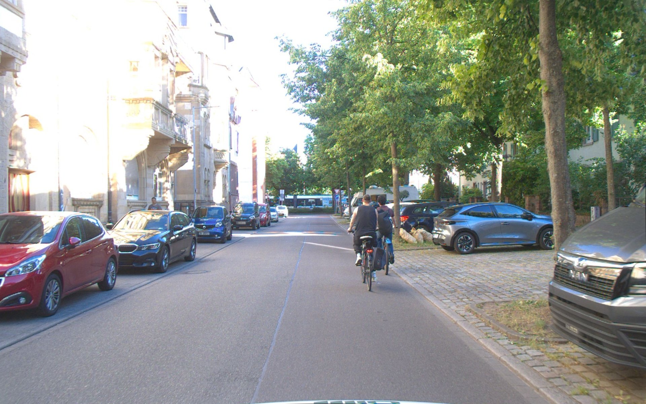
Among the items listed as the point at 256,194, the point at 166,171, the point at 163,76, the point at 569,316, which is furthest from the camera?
the point at 256,194

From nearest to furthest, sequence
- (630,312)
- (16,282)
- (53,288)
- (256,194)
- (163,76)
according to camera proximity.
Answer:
1. (630,312)
2. (16,282)
3. (53,288)
4. (163,76)
5. (256,194)

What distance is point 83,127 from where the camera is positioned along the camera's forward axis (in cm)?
1773

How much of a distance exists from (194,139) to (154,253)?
2018cm

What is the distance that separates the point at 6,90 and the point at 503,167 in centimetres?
2759

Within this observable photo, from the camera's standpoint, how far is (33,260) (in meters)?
7.78

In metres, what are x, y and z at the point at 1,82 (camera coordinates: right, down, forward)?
(-7.61, -2.56, 12.63)

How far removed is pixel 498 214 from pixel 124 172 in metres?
13.6

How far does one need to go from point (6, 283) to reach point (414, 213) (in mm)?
16244

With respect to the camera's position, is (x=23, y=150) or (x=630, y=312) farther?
(x=23, y=150)

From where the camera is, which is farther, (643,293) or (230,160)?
(230,160)

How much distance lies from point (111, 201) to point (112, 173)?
0.99 m

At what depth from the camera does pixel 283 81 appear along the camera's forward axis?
19.7 m

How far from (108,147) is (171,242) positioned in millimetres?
7879

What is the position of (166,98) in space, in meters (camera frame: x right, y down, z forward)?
(-6.79, -3.98, 22.73)

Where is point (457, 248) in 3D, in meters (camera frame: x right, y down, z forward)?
(3.80, 1.40, 15.94)

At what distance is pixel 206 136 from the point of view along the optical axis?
3706cm

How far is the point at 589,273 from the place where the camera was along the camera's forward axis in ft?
15.1

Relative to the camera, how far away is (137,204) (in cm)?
2174

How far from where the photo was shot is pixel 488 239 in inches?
630

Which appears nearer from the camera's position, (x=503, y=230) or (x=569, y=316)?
(x=569, y=316)

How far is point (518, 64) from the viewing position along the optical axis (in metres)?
9.27

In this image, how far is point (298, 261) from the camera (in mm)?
15701
